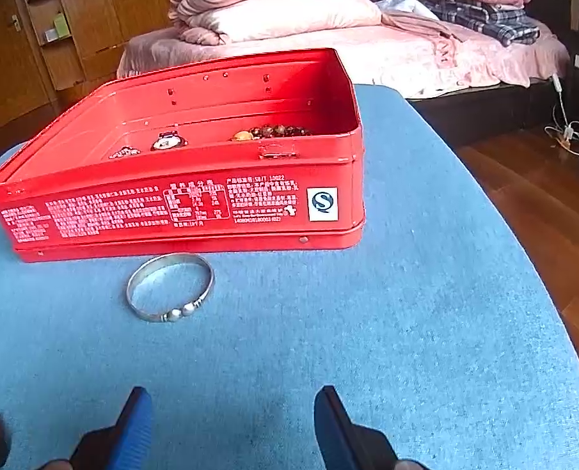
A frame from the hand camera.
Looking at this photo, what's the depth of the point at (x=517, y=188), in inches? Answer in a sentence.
The point at (x=517, y=188) lies at roughly 48.6 in from the camera.
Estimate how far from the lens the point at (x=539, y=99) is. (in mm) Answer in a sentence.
Relative to the camera, the point at (x=539, y=99) sits at a depth of 1566 mm.
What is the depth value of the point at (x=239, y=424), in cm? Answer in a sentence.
The depth of the point at (x=239, y=424) is 14.0 cm.
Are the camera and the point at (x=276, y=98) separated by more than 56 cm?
no
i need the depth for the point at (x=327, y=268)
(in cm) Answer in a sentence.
The estimated depth of the point at (x=327, y=268) from the camera is 20.9 cm.
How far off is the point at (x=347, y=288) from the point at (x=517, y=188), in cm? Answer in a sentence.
The real-world distance between the point at (x=517, y=188) and the point at (x=347, y=288) is approximately 132.3 cm.
